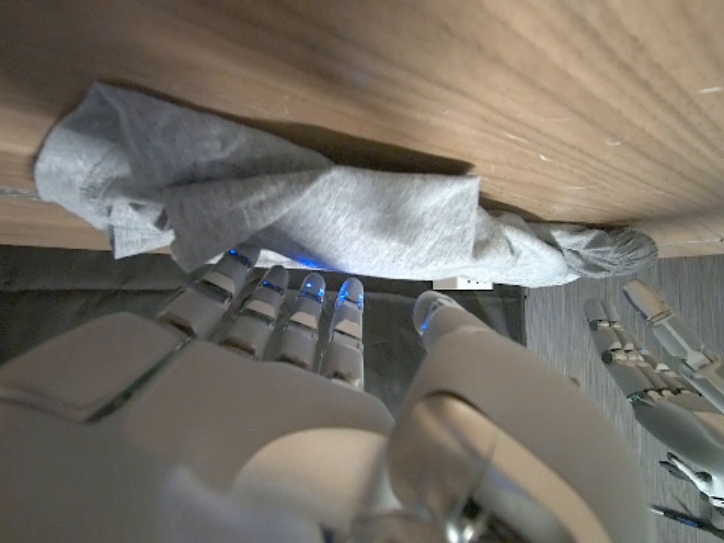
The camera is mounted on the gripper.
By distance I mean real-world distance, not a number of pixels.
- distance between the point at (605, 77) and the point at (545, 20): 36 mm
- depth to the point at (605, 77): 104 mm
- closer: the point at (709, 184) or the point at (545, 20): the point at (545, 20)
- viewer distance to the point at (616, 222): 313 mm
